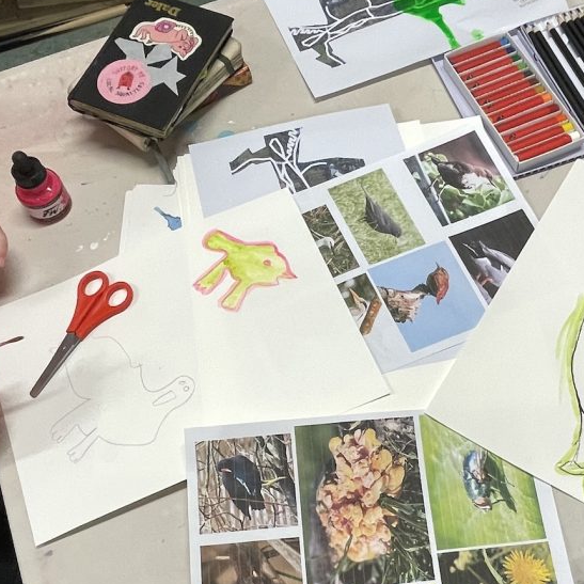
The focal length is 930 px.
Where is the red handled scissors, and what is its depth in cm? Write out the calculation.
Pixel: (87, 318)
Edge pixels: (30, 395), (119, 280)
Size in pixels = sqrt((119 - 30)^2 + (395 - 280)^2) = 145 px
Real size ≈ 12.8 cm
Depth = focal length * real size / size in pixels = 930 * 12.8 / 145 = 82.1 cm
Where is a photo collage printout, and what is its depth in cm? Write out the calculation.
Pixel: (369, 557)
Edge pixels: (192, 541), (569, 573)
Size in pixels = sqrt((569 - 192)^2 + (573 - 541)^2) = 378 px
Real size ≈ 29.3 cm
Depth = focal length * real size / size in pixels = 930 * 29.3 / 378 = 72.1 cm
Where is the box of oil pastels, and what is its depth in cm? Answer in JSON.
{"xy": [558, 89], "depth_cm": 88.1}
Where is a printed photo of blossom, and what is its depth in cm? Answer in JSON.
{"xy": [362, 505], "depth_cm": 73.8}
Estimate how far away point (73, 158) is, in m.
0.892
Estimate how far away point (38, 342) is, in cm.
81.0
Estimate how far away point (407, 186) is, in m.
0.858
